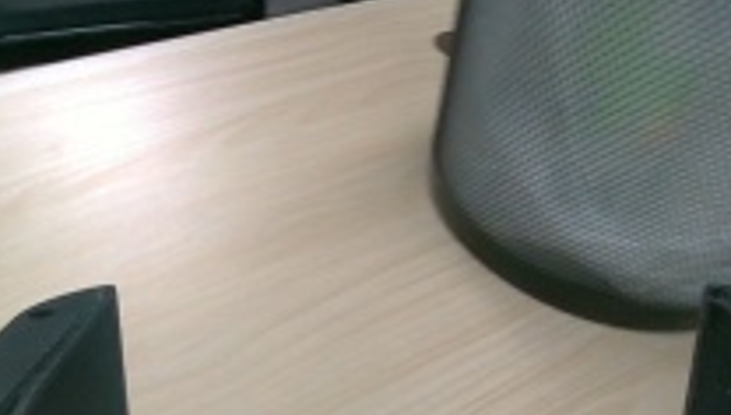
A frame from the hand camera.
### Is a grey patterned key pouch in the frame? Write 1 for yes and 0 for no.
0

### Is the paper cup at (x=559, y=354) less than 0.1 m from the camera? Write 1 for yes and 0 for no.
I can't answer that: there isn't a paper cup in the photo.

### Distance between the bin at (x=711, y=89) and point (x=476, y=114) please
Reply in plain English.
The bin at (x=711, y=89) and point (x=476, y=114) sit about 0.104 m from each other.

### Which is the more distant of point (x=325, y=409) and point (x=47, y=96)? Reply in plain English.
Out of point (x=325, y=409) and point (x=47, y=96), the one further from the camera is point (x=47, y=96).

